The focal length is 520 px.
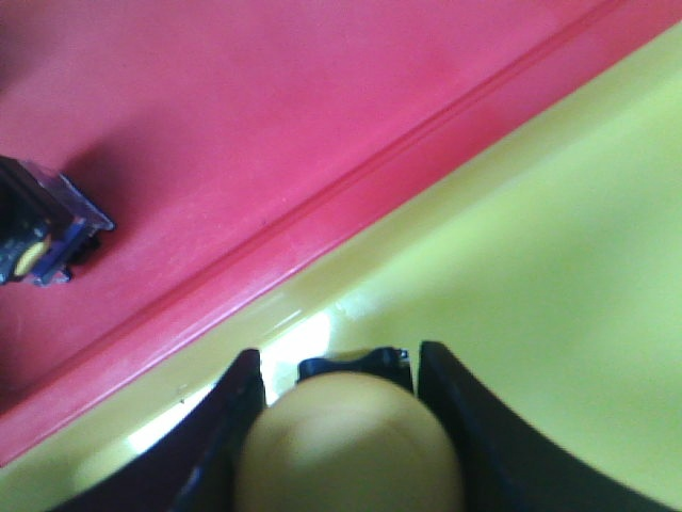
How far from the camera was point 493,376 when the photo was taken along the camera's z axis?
0.181m

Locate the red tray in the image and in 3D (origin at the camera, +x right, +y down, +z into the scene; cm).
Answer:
(266, 106), at (-2.7, -5.3, 20.2)

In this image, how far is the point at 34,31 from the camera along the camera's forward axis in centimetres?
21.6

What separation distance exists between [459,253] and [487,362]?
3.9 centimetres

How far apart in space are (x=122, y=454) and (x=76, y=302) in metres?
0.059

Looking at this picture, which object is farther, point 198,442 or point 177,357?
point 177,357

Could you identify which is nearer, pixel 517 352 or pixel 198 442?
pixel 198 442

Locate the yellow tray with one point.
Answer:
(554, 246)

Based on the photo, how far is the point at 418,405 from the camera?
0.090m

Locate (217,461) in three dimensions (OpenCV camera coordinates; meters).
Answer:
(-0.017, 0.031, 0.075)

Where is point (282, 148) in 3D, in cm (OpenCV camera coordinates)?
(-2.1, -3.6, 19.9)

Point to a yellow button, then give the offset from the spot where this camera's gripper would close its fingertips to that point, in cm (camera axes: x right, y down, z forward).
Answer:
[345, 444], offset (-0.2, 0.1, -3.0)

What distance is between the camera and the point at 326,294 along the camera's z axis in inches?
7.45

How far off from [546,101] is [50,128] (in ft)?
0.608

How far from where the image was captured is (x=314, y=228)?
0.534 feet

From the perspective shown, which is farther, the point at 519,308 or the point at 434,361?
the point at 519,308

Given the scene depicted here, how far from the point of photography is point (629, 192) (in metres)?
0.182

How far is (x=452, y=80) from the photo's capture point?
19.4 centimetres

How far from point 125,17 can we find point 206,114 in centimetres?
5.4

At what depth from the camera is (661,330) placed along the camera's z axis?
0.575ft
